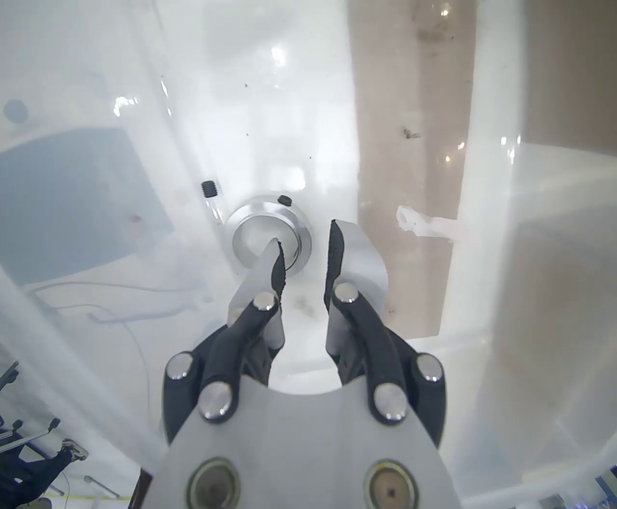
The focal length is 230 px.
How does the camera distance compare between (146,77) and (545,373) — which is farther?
(545,373)

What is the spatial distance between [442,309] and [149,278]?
0.207 meters

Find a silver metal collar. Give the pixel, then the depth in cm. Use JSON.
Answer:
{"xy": [250, 223], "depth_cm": 13.5}

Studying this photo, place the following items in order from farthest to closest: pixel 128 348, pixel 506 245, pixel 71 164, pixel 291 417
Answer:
pixel 128 348
pixel 506 245
pixel 71 164
pixel 291 417

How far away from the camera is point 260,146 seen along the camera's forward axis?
0.382ft

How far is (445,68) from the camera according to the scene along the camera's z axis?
10.3cm

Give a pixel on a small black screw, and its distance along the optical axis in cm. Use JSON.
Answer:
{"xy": [208, 188], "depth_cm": 12.2}

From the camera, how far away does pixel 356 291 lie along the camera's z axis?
87 millimetres

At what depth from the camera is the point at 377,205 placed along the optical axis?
0.431 ft

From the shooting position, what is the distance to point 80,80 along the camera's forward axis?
0.329 ft

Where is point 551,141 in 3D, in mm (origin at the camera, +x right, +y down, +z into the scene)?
(116, -49, 100)

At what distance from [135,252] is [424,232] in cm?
18.0

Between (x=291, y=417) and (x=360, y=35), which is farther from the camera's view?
(x=360, y=35)

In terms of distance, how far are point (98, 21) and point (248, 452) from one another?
0.173 m

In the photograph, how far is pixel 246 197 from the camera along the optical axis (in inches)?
5.04

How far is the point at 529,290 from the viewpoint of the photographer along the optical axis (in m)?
0.133

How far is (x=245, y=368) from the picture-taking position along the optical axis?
0.228 feet

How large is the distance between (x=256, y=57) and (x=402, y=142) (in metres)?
0.080

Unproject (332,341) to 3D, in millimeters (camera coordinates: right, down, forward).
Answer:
(10, 39, 92)
